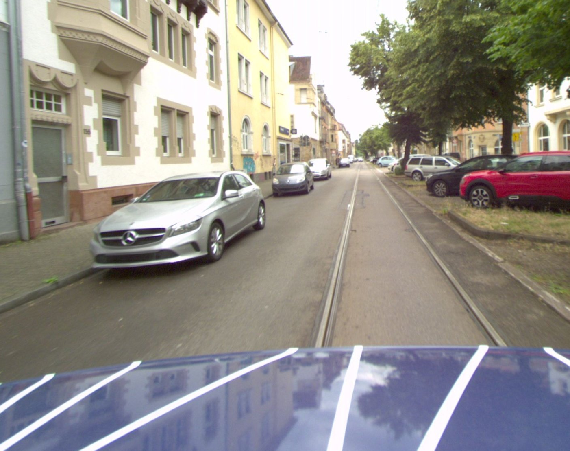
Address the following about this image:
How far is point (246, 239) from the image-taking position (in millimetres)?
8742

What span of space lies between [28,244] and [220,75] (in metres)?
12.2

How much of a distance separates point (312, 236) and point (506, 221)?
417 cm

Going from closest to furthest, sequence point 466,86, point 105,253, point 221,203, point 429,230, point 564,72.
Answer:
point 564,72 → point 105,253 → point 221,203 → point 429,230 → point 466,86

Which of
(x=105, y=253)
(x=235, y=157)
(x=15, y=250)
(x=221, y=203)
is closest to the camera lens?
(x=105, y=253)

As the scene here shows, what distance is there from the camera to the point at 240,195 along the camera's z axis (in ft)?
26.0

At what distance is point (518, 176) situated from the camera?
793 cm

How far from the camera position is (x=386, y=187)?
61.3 ft

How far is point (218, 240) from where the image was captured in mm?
6661

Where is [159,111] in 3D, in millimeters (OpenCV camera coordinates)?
(-4137, -3912, 13249)

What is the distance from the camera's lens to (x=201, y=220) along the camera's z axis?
6215mm

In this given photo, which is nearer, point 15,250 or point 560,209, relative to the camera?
point 560,209

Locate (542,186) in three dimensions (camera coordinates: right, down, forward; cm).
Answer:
(580, -79, 738)

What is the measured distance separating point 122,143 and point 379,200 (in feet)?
27.9

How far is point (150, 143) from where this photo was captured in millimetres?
12635

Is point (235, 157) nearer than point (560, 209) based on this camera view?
No

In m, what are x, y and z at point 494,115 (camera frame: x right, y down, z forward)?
(7.16, -3.64, 11.18)

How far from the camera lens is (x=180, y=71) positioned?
14.3m

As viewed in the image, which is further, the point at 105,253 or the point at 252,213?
the point at 252,213

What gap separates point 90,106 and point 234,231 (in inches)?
228

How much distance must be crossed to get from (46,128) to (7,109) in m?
1.17

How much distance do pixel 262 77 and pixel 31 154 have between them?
18959 millimetres

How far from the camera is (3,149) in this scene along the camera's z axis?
8.07 metres
